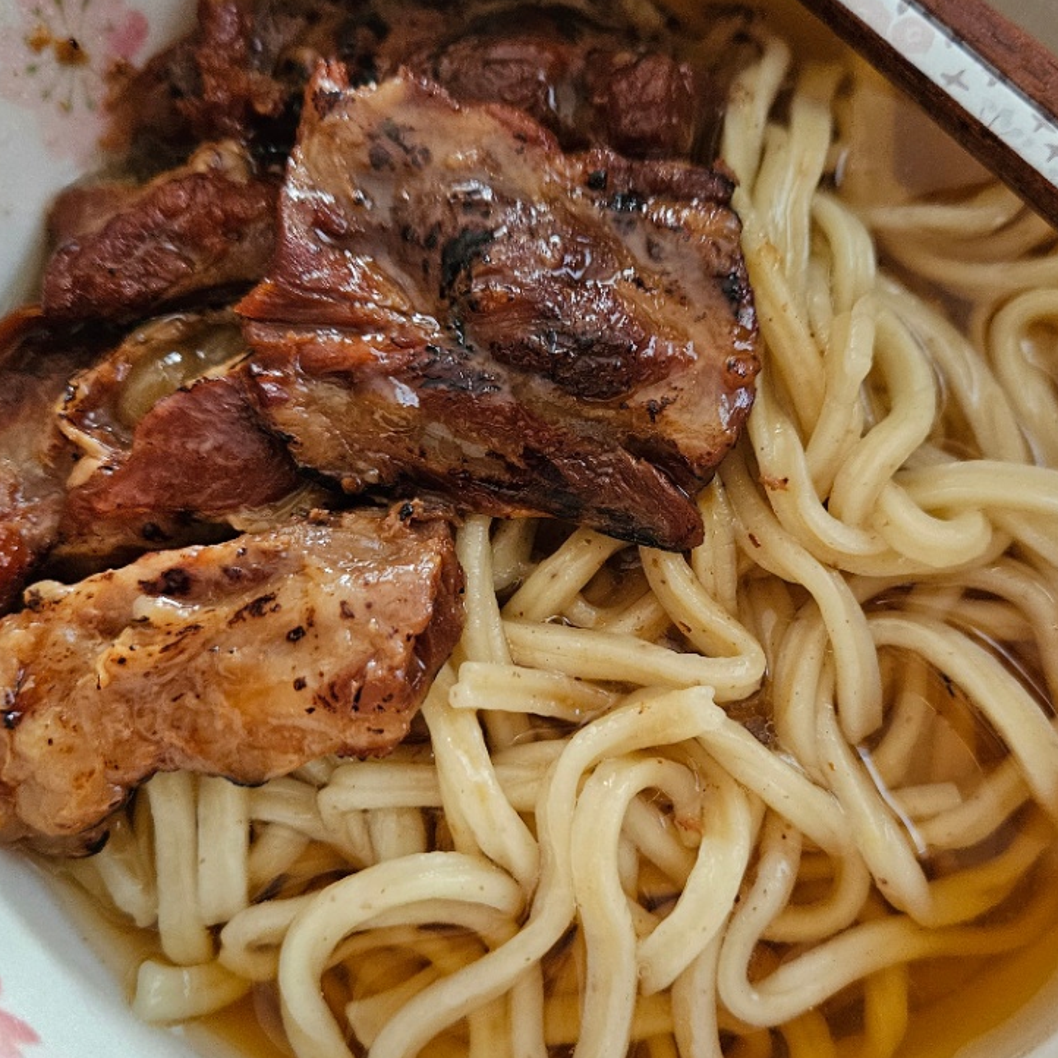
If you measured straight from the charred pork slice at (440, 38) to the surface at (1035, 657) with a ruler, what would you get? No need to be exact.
Approx. 89 mm.
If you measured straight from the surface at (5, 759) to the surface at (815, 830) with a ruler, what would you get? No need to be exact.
Approx. 76 mm.
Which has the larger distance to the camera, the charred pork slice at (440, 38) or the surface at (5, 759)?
The charred pork slice at (440, 38).
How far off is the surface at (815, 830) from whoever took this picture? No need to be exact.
Approx. 146 mm.
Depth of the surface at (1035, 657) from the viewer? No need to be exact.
Approx. 154 mm.
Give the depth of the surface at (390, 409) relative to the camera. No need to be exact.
Approx. 134 mm.
